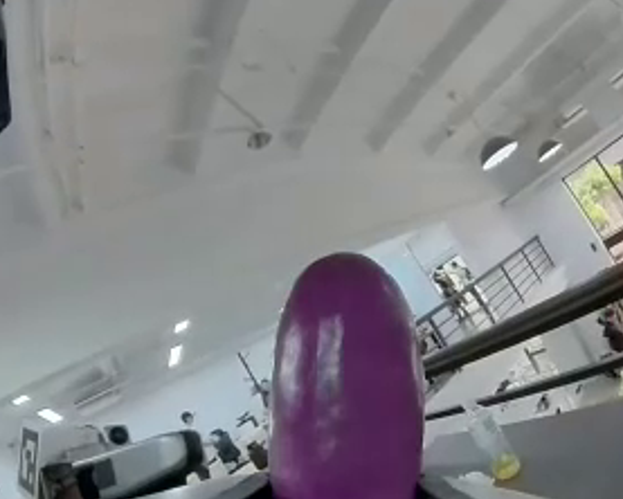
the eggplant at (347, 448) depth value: 72 millimeters
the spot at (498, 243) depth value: 5465 millimeters
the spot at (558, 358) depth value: 4511 millimeters
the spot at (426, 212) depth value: 4938 millimeters
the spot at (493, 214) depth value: 5654 millimeters
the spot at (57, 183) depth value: 2357 millimeters
